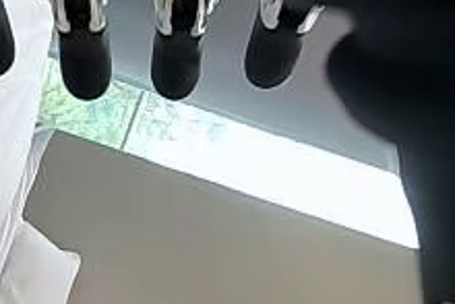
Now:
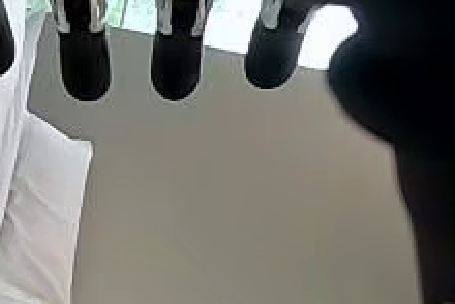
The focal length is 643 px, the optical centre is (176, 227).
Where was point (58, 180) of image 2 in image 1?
[42, 290]
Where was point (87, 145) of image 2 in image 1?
[76, 258]
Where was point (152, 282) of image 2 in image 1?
out of view
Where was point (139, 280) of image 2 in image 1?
out of view
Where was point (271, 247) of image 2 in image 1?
out of view
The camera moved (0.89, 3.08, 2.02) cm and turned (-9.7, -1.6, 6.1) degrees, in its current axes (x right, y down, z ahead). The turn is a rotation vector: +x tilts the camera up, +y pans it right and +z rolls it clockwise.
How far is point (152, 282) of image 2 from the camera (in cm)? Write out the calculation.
In image 1: out of view, so can't triangulate
Depth ≈ 162.0 cm
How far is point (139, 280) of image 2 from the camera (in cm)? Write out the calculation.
In image 1: out of view, so can't triangulate
Depth ≈ 161.6 cm
